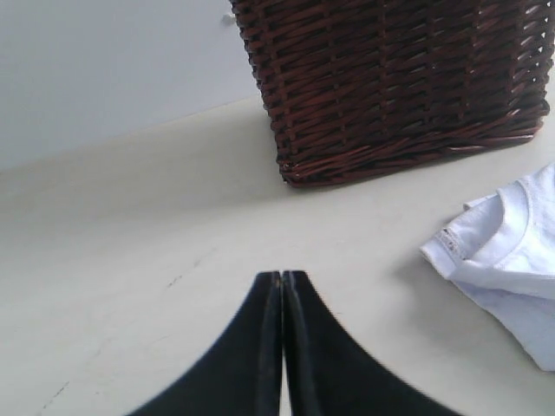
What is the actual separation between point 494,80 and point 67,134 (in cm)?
56.2

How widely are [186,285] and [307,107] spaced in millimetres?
191

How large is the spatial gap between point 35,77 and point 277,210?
1.306 ft

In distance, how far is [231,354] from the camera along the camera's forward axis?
0.076m

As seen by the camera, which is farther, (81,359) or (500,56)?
(500,56)

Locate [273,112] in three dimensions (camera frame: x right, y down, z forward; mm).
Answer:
(-2, -72, 401)

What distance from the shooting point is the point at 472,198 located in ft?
1.277

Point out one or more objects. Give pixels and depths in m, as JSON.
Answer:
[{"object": "small neck label", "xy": [448, 242], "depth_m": 0.324}]

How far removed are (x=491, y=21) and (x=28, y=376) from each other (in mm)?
465

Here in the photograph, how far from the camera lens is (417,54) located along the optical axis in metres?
0.372

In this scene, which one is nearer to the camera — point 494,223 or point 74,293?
point 494,223

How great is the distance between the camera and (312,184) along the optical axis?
439 millimetres

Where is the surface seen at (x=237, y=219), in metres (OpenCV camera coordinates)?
(-0.039, 0.031, 0.430)

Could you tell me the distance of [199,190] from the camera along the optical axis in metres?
0.489

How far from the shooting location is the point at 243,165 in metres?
0.515

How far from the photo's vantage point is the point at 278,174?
0.483 metres

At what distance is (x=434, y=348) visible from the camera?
0.278 m

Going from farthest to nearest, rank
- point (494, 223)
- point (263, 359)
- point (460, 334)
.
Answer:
point (494, 223)
point (460, 334)
point (263, 359)
